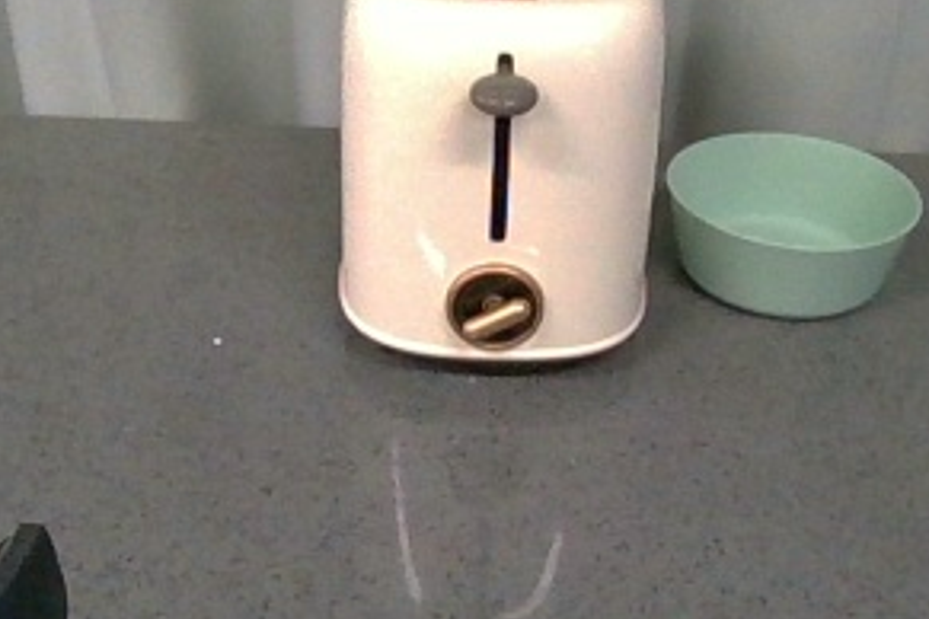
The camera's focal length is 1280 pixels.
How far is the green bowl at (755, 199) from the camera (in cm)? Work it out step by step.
Actual size ≈ 11.4 cm
Edges: (675, 226), (914, 226)
Size in the image = 914 − 675 = 239 px
Distance = focal length × actual size ÷ size in the image = 1280 × 11.4 ÷ 239 = 61.1 cm
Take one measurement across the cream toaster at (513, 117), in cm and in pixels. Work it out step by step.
Actual size ≈ 12.3 cm
Edges: (342, 115), (658, 120)
Size in the image = √((658 − 342)² + (120 − 115)²) = 316 px
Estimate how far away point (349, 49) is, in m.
0.487
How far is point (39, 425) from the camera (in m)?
0.517
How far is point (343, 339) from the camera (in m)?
0.575
